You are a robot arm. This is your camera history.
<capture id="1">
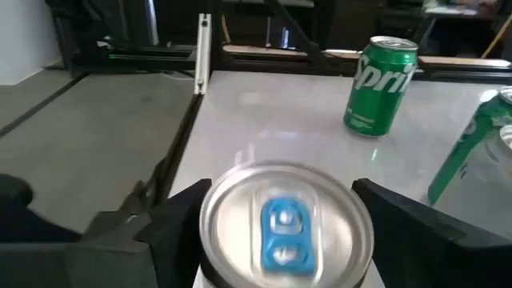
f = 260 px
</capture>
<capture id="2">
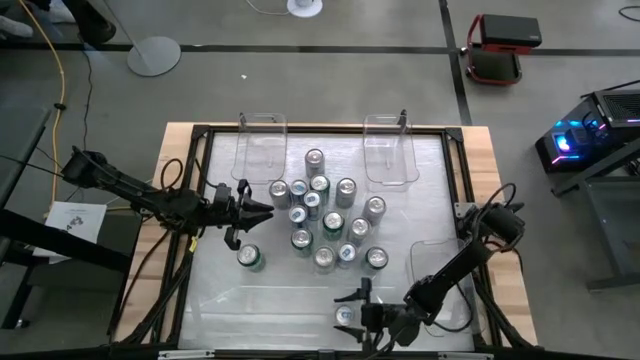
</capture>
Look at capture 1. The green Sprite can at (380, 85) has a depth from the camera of 309 millimetres.
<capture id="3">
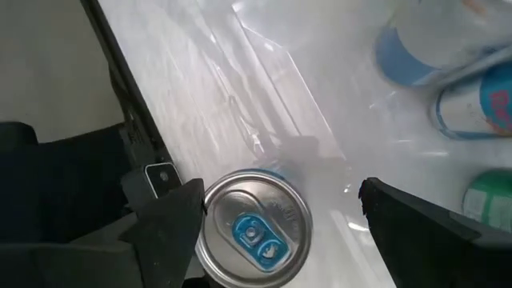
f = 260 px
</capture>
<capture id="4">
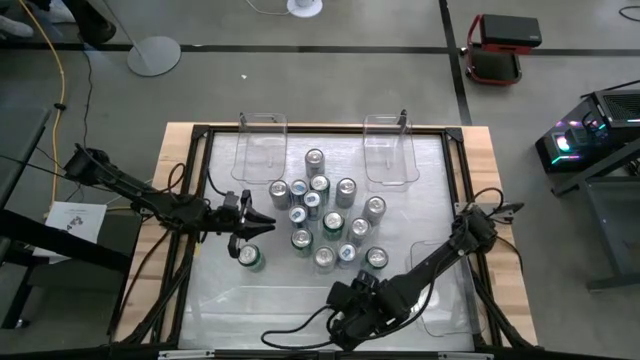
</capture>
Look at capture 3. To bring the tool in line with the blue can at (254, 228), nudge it left.
